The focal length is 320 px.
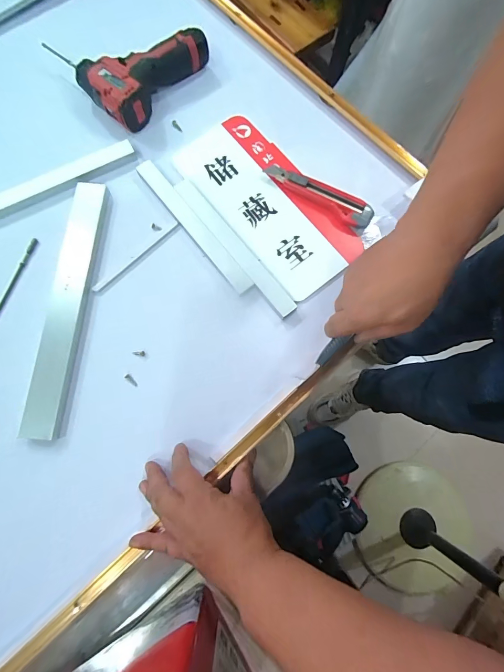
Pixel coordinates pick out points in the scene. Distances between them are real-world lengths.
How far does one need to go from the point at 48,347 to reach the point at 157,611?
0.342 metres

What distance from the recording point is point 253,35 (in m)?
0.543

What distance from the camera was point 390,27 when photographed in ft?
2.518

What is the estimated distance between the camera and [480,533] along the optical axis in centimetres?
111.0

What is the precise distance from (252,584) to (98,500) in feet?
0.740

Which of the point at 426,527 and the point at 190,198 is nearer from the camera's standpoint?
the point at 190,198

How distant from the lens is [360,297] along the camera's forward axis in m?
0.305

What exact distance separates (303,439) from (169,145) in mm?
721

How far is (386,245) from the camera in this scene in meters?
0.306

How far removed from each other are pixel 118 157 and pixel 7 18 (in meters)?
0.339

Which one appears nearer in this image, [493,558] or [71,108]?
[71,108]

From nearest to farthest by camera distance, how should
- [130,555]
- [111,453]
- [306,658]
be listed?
[306,658] → [130,555] → [111,453]

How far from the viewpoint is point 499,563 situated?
107.2cm

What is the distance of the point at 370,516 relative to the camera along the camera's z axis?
3.551ft

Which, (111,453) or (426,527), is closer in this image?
(111,453)

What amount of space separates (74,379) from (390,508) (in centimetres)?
110.0

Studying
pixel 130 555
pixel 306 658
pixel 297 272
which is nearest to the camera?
pixel 306 658

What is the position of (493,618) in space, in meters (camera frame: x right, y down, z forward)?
(0.661, 0.775, 0.880)

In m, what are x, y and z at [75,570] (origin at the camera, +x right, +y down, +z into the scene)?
(-0.199, 0.266, 0.363)

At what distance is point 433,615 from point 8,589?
1186mm

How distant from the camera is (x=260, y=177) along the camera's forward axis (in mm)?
477

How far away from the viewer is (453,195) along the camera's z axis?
0.258m

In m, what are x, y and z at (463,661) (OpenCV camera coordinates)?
(0.125, 0.192, 0.189)
